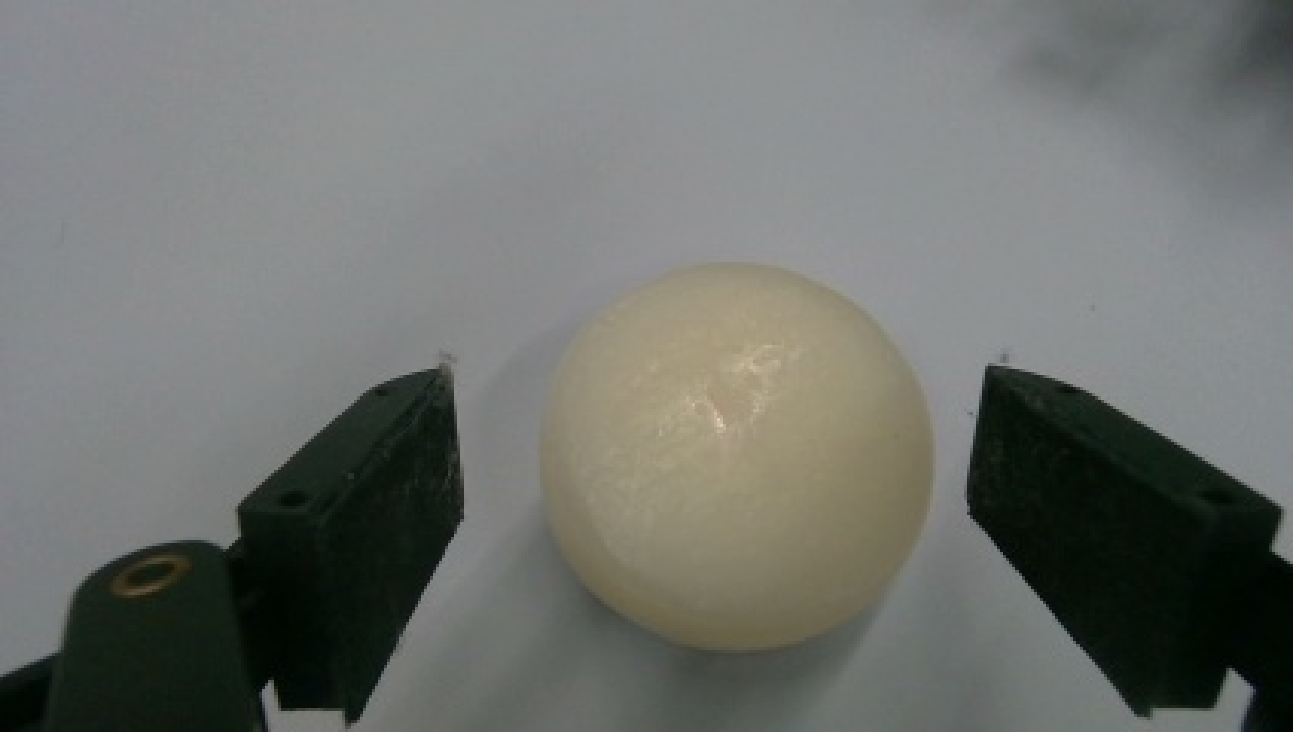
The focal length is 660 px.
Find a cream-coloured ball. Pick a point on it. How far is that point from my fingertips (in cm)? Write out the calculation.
Where the fingertips would meet: at (703, 410), depth ≈ 11.4 cm
Cream-coloured ball: at (739, 443), depth ≈ 10.3 cm
Ahead = object depth − fingertip depth = 10.3 − 11.4 = -1.1 cm
Right of the fingertips ≈ 0.5 cm
Down from the fingertips ≈ 0.4 cm
Total distance = √(ahead² + right² + down²) = √((-1.1)² + 0.5² + 0.4²) = 1.3 cm
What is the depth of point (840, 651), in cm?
12.3
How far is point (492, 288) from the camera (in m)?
0.159
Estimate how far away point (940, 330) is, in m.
0.154
